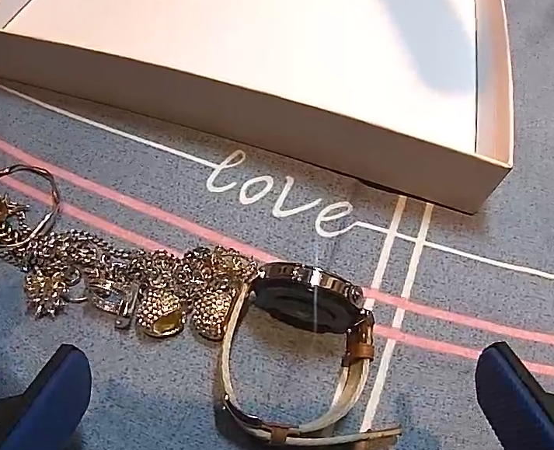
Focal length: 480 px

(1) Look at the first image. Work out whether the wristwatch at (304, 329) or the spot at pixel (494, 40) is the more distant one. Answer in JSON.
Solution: {"estimate": "spot at pixel (494, 40)"}
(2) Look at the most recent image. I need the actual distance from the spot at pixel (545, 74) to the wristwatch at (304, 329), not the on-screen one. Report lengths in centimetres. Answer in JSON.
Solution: {"estimate_cm": 23.3}
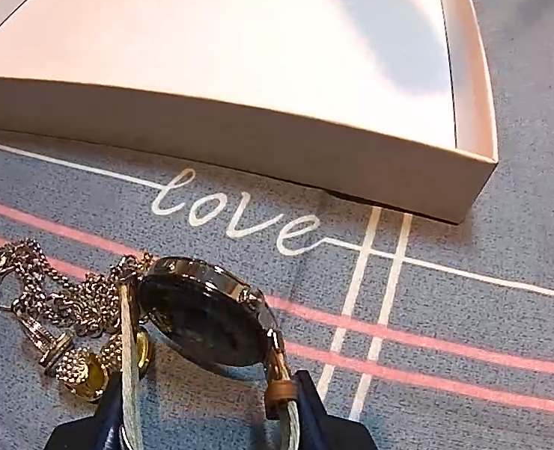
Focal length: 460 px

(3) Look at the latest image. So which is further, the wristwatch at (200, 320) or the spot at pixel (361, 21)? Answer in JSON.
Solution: {"estimate": "spot at pixel (361, 21)"}
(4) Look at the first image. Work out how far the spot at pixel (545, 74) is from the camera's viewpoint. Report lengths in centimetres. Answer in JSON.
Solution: {"estimate_cm": 26.8}
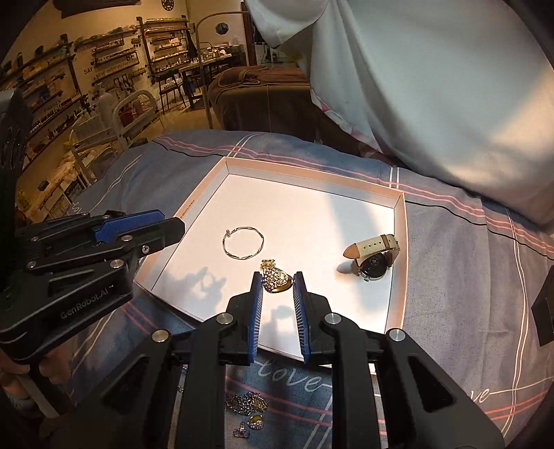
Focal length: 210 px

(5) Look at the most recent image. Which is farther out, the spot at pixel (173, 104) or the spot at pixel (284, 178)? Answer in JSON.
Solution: {"estimate": "spot at pixel (173, 104)"}
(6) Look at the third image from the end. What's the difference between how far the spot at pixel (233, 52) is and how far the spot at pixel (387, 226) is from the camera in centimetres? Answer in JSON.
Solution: {"estimate_cm": 3.8}
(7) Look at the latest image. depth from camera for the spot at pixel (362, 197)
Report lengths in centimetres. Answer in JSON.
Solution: {"estimate_cm": 30.7}
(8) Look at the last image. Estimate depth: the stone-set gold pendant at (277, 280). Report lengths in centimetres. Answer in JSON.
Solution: {"estimate_cm": 12.8}
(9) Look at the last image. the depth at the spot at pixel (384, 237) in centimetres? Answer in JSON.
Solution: {"estimate_cm": 19.9}
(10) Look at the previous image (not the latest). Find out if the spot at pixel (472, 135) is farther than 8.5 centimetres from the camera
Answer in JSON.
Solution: {"estimate": true}
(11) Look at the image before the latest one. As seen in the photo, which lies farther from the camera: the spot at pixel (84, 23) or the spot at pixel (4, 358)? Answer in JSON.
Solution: {"estimate": "spot at pixel (84, 23)"}
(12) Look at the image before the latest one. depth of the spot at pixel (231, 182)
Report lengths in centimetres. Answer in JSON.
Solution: {"estimate_cm": 18.5}
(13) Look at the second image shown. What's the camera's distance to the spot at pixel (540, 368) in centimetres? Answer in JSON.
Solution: {"estimate_cm": 14.4}
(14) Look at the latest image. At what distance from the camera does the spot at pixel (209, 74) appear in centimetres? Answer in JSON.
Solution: {"estimate_cm": 252.0}
